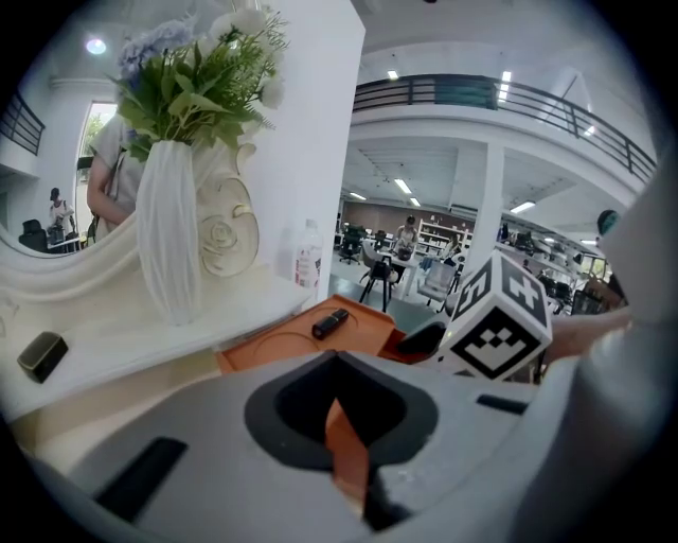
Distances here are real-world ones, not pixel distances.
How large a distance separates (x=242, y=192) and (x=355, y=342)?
0.313 metres

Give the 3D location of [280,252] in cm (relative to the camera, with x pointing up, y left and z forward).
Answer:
(4.9, 15.1, 41.4)

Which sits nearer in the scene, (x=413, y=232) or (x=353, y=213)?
(x=413, y=232)

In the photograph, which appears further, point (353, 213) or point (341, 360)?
point (353, 213)

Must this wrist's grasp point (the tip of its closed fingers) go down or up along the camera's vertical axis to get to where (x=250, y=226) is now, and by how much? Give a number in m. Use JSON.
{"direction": "up", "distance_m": 0.138}

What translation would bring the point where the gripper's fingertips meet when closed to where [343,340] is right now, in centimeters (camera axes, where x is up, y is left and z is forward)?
(-4.8, -0.2, 11.1)

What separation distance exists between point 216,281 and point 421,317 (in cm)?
239.3

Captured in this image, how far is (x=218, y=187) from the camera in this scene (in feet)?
0.674

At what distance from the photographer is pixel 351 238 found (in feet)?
15.417

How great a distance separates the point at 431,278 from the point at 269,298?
3.062 meters

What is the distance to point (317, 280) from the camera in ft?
1.304

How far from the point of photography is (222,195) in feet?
0.716

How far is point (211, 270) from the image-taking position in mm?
234

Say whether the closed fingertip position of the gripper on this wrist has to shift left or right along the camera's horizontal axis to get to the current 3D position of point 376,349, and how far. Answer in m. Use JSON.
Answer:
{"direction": "right", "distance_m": 0.049}

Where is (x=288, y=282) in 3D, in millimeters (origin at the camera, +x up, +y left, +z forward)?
(-25, 102, 332)

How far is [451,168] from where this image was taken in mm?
2418

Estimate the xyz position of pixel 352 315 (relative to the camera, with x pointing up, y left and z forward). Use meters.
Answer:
(-0.082, -0.029, 0.287)

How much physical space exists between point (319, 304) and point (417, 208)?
5.183 m

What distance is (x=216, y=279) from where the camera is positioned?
24.6cm

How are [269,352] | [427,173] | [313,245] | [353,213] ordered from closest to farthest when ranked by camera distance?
[269,352]
[313,245]
[427,173]
[353,213]

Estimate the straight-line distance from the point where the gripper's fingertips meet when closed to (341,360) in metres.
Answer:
0.017

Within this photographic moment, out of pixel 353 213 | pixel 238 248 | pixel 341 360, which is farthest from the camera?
pixel 353 213

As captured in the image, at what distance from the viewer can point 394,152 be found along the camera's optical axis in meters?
2.501

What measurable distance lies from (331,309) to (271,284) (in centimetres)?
12.8

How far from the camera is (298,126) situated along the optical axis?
1.041 ft

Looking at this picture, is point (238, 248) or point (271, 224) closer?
point (238, 248)

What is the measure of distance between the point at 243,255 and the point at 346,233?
4.579 meters
